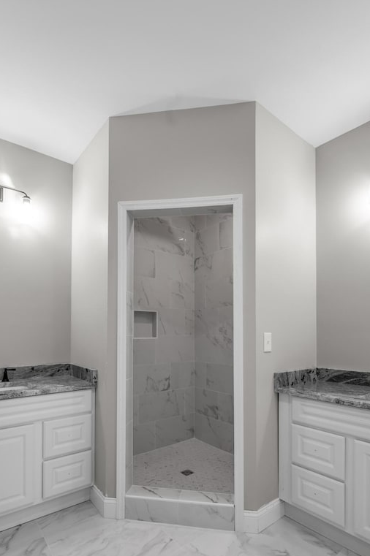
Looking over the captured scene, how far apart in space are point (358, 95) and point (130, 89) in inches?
55.0

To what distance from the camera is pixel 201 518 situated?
1.96m

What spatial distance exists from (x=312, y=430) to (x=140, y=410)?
1707mm

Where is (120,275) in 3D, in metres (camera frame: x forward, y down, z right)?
(2.23, -0.01, -0.43)

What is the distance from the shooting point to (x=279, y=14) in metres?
1.65

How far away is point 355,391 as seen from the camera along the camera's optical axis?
2011mm

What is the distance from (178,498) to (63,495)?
806 millimetres

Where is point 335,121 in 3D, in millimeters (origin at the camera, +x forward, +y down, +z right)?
(2389, -1063, 1035)

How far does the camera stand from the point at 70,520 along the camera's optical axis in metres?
2.04

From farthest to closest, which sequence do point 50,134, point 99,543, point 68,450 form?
point 50,134 → point 68,450 → point 99,543

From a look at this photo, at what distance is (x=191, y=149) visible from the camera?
2.25 m

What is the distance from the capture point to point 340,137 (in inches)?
99.5

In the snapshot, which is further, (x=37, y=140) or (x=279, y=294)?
(x=37, y=140)

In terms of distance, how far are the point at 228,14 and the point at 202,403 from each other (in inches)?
122

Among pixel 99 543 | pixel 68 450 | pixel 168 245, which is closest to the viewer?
pixel 99 543

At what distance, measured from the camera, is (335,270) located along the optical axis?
243 cm

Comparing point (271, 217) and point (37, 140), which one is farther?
point (37, 140)

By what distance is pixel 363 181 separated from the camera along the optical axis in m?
2.35

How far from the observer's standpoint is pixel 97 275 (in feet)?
7.87

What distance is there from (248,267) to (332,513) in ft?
4.89

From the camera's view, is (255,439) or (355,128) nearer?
(255,439)

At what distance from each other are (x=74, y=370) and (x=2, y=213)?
1.33 metres

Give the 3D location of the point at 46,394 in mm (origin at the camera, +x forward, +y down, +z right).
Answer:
(2129, 764, -907)
